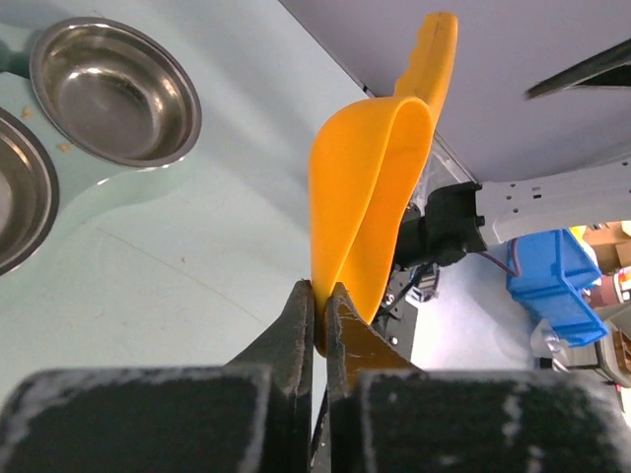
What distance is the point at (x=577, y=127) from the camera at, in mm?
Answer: 706 mm.
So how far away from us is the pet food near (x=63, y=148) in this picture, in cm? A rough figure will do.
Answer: 31 cm.
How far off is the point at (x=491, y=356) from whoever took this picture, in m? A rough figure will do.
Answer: 0.71 m.
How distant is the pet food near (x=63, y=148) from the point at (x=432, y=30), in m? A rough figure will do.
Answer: 0.26 m.
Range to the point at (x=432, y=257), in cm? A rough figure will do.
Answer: 54 cm.
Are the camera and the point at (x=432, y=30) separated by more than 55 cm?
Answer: No.
